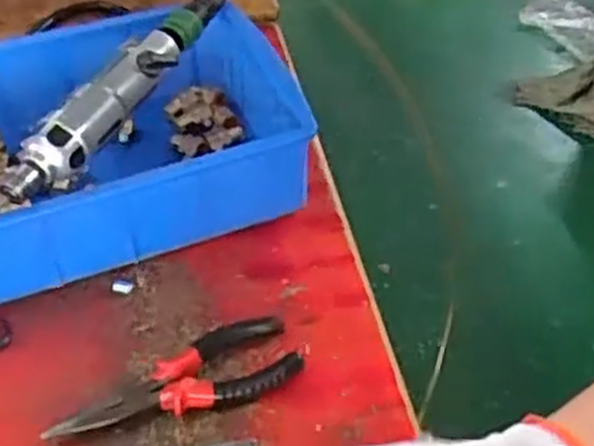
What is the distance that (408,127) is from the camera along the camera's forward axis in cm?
183.8

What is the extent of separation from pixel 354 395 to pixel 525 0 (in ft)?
6.263

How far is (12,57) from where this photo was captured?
656 millimetres

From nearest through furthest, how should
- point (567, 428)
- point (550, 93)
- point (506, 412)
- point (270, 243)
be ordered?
point (567, 428)
point (270, 243)
point (506, 412)
point (550, 93)

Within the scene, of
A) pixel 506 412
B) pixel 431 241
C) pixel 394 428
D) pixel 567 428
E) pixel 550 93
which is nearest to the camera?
pixel 567 428

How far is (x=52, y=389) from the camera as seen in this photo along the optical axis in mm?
528

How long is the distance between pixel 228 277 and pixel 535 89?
1.532 metres

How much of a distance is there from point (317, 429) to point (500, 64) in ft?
5.438

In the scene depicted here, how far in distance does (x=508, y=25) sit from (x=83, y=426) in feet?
6.267

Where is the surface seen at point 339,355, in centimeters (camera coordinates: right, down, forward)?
(2.8, 8.8, 54.7)

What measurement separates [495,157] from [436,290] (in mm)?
431

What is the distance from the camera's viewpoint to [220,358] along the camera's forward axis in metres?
0.542

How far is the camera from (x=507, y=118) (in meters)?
1.882

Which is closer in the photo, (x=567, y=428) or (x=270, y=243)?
(x=567, y=428)

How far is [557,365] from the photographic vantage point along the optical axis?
1.343 m

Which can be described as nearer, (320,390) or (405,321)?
(320,390)

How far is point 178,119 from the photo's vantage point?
2.283ft

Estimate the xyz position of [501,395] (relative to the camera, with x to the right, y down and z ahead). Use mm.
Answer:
(336, 281, 1334)

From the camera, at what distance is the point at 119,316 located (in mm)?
567

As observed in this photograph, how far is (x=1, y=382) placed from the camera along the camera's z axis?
0.528 m

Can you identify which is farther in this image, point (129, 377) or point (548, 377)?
point (548, 377)

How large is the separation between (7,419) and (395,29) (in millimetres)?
1746

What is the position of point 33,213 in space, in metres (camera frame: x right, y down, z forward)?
(-0.165, -0.006, 0.521)
